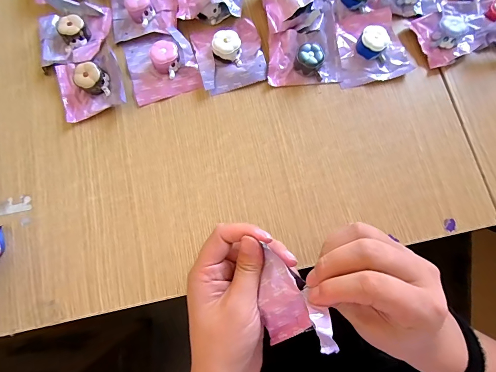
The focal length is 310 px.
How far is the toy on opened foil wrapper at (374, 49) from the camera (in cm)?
38.0
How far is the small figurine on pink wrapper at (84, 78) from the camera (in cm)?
37.1
